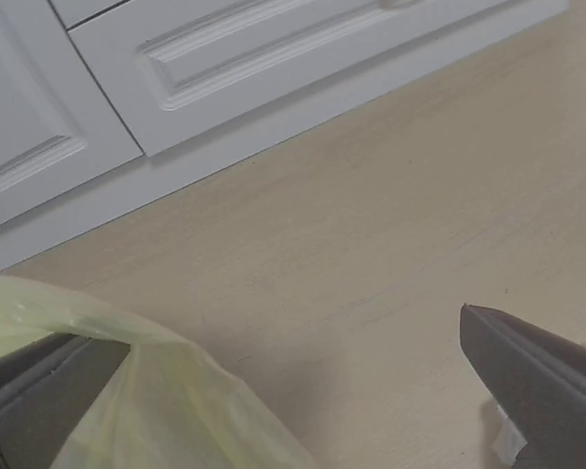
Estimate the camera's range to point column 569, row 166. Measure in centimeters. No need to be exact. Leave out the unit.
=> 35
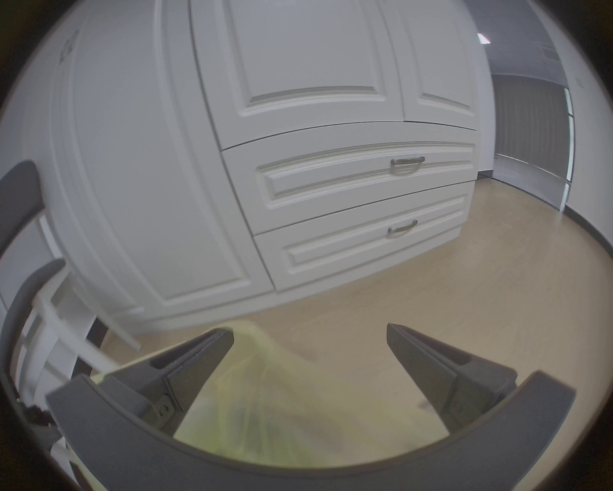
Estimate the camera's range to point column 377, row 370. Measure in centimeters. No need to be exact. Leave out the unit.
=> 30
